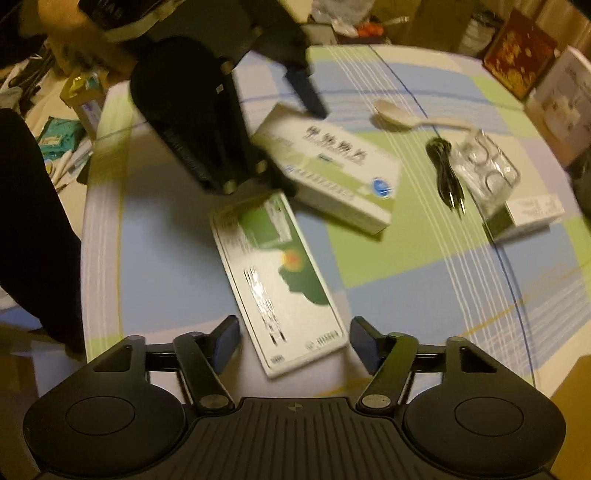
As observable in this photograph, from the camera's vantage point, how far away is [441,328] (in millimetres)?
192

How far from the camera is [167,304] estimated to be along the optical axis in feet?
0.588

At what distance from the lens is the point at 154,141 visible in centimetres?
23.0

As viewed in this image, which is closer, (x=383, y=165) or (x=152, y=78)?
(x=152, y=78)

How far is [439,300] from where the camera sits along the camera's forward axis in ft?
0.656

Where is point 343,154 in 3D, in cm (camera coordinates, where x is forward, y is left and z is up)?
(20.1, -3.8, 7.8)

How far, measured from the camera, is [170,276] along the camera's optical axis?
0.186 meters

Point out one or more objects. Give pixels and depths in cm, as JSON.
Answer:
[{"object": "green-and-white throat spray box", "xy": [276, 277], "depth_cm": 17.0}]

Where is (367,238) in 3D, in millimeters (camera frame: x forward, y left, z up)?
(212, -58, 13)

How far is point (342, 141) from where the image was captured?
0.204 meters

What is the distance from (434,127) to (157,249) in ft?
1.034

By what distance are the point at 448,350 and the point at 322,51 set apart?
15.31 inches

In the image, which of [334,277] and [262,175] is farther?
[334,277]

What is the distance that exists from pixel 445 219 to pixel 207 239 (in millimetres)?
207

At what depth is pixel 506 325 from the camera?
196mm

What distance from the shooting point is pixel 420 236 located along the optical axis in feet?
0.716

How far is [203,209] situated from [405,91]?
28.7 centimetres

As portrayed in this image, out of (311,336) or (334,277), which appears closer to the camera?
(311,336)
